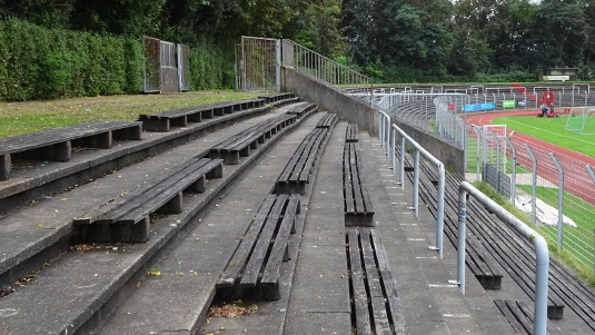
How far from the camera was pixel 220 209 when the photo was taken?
593 cm

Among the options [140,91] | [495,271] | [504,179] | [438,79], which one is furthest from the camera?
[438,79]

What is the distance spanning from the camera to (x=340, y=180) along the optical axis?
8.29 meters

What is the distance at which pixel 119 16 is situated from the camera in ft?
64.5

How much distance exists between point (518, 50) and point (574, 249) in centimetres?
7369

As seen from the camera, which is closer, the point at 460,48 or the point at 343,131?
the point at 343,131

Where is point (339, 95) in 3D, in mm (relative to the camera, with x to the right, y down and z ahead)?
(1573, -2655, 21247)

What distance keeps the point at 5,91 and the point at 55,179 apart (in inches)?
346

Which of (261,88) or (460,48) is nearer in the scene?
(261,88)

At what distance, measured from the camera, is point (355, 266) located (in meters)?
4.61

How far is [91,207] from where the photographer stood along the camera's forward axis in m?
4.61

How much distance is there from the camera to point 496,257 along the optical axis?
608 cm

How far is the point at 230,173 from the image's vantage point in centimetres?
713

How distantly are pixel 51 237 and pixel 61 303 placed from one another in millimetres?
749

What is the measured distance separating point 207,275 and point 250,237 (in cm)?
84

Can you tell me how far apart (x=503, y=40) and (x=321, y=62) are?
193ft

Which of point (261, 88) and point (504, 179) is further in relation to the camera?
point (261, 88)

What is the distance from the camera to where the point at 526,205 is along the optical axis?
34.0ft

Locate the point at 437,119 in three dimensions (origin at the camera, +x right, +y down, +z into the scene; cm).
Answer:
(516, -176, 2093)

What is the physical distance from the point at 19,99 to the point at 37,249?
10.6 meters

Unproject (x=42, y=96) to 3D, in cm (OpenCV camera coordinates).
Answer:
(-571, -163, 1400)

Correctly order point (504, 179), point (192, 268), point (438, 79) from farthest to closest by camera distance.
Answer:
point (438, 79) → point (504, 179) → point (192, 268)

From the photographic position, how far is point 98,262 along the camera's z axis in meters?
3.75
